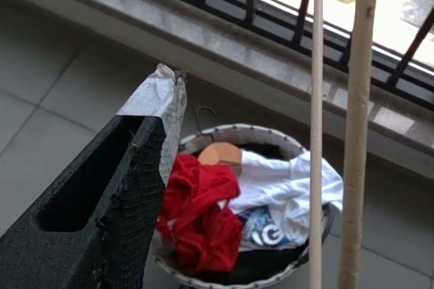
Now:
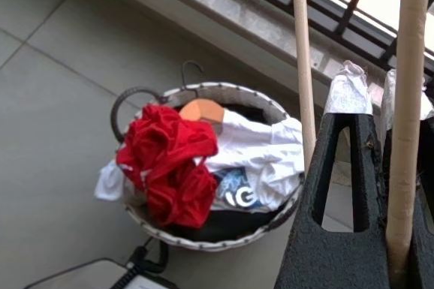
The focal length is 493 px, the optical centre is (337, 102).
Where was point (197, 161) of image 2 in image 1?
[221, 204]
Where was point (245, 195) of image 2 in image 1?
[271, 233]
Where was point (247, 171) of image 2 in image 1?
[270, 209]
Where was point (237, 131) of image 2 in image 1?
[256, 170]
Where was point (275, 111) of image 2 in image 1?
[291, 146]
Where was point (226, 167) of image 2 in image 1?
[249, 207]
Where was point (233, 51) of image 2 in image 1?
[241, 91]
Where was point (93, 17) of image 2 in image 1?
[102, 74]
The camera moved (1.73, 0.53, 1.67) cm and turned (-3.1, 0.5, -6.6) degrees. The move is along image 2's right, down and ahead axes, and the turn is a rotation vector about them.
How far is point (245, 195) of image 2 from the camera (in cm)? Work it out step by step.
Match in image 1: (271, 233)
Lens distortion: small
Without the rotation = (271, 233) rotated by (3.1, -0.5, 6.6) degrees = (255, 196)
Shift in x = 255 - 245 = 10 px
Pixels from centre = 255 - 337 = -82 px
Depth = (focal length * move right - pixels from centre * move ahead) / shift = (493 * 1.73 - (-82) * 1.67) / 10 = (852.89 - (-136.94)) / 10 = 989.83 / 10 = 99.0 cm
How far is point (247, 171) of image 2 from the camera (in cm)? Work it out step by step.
Match in image 1: (270, 209)
Lens distortion: small
Without the rotation = (270, 209) rotated by (3.1, -0.5, 6.6) degrees = (256, 173)
Shift in x = 256 - 247 = 9 px, too small to triangulate
Depth ~ 100.3 cm
